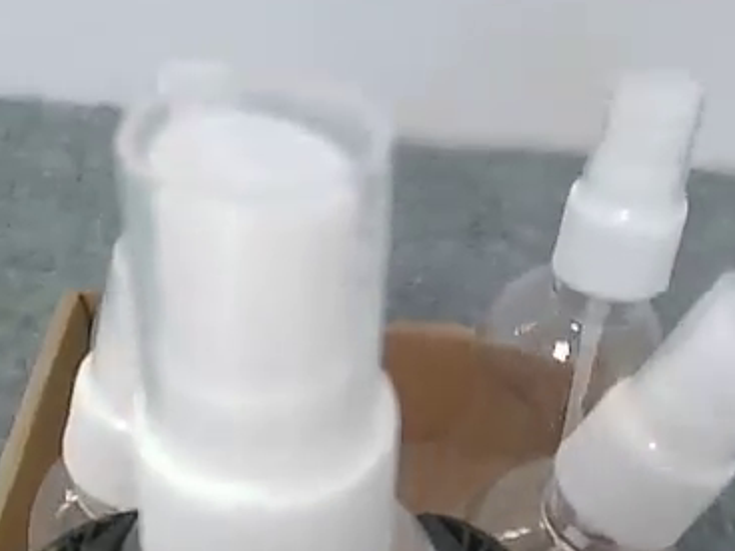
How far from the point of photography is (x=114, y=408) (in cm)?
17.1

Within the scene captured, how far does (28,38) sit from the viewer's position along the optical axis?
393mm

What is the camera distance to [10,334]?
0.329m

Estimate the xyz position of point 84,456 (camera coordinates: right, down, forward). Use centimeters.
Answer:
(-5.7, 3.6, 17.6)

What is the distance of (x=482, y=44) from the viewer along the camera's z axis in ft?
1.348

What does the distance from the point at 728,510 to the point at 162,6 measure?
0.291m

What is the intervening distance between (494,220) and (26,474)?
250 millimetres

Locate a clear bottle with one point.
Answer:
(260,378)

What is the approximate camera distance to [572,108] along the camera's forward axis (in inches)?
17.07

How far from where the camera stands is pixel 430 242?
0.392 m

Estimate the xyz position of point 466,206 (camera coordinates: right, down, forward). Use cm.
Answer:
(4.4, -3.1, 41.1)

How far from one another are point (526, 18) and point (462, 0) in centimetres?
2.9

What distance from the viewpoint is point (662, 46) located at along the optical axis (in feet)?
1.354

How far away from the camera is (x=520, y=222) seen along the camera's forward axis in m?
0.405

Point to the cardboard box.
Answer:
[28,456]

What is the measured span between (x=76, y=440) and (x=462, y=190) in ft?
0.893
